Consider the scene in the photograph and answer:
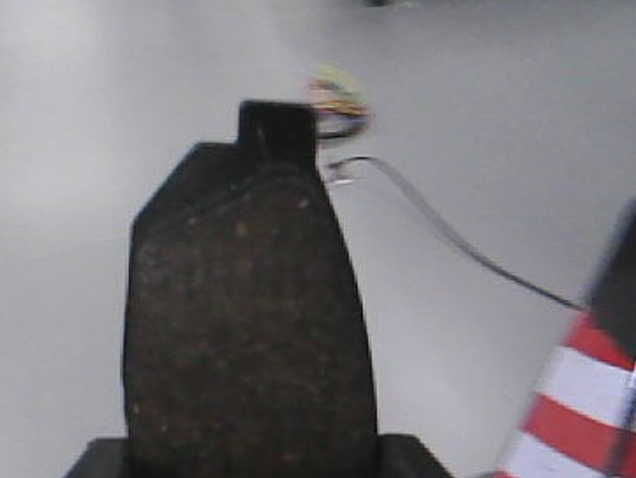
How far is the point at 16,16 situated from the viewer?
278.1cm

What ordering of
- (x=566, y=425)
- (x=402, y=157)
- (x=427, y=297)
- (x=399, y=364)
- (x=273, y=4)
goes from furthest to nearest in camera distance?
(x=273, y=4), (x=402, y=157), (x=427, y=297), (x=399, y=364), (x=566, y=425)

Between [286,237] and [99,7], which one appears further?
[99,7]

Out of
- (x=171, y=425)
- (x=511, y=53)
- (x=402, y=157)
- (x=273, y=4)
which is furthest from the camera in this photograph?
(x=273, y=4)

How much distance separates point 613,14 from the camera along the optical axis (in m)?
2.62

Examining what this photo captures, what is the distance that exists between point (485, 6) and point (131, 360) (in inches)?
107.82

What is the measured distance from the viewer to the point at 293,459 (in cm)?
12.0

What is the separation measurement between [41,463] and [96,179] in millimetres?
832

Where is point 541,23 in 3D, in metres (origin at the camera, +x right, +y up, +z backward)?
(0.636, 0.614, -2.602)

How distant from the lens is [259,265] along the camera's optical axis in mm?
131

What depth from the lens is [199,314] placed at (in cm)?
12.8

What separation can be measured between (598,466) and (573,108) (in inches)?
57.20

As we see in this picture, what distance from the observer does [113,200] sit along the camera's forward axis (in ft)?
6.40

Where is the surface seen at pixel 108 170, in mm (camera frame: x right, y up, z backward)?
(-498, 164, -2049)

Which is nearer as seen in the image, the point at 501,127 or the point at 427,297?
the point at 427,297

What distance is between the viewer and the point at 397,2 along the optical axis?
2765 mm

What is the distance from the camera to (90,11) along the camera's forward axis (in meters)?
2.80

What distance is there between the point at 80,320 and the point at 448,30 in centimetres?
147.7

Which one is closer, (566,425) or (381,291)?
(566,425)

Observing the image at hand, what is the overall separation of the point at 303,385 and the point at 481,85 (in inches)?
90.19

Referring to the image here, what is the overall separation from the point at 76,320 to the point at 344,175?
72.3 centimetres

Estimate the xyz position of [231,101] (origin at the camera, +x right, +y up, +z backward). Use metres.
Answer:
(-0.229, 0.363, -2.310)

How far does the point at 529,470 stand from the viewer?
1035mm
